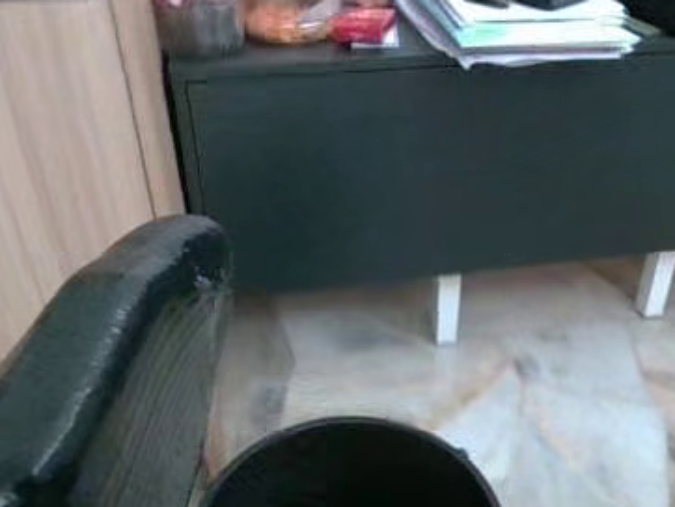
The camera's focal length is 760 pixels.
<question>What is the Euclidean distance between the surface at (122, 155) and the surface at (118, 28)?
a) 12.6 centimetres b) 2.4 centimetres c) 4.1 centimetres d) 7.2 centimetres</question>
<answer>a</answer>
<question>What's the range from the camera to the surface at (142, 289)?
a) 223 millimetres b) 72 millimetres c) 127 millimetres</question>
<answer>b</answer>
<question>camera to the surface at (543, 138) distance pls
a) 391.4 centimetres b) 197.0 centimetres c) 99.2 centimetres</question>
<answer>c</answer>
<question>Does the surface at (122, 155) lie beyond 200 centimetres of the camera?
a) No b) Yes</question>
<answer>a</answer>
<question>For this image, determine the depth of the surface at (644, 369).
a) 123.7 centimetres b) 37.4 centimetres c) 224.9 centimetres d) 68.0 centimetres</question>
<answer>a</answer>
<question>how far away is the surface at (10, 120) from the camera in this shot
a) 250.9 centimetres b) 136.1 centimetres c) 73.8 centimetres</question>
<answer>c</answer>
